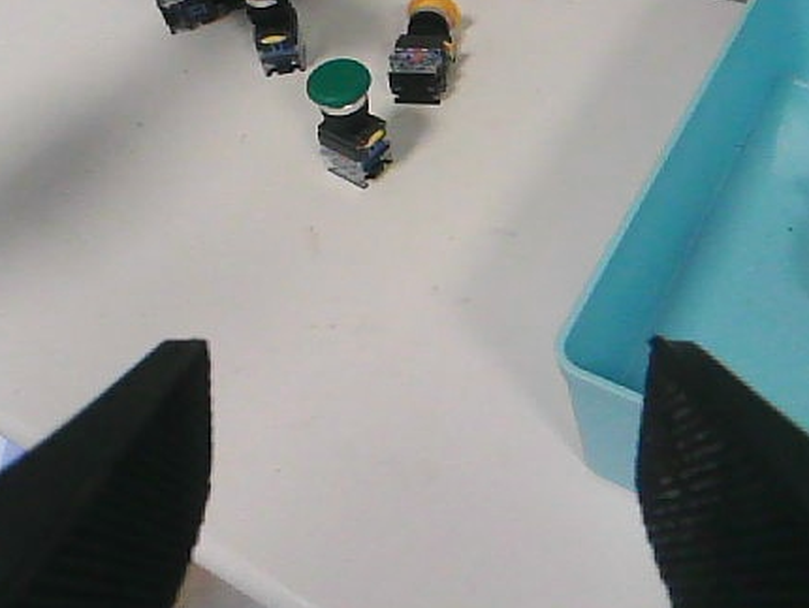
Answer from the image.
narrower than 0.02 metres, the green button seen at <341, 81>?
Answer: Nope
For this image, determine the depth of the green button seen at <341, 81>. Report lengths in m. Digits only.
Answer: 0.542
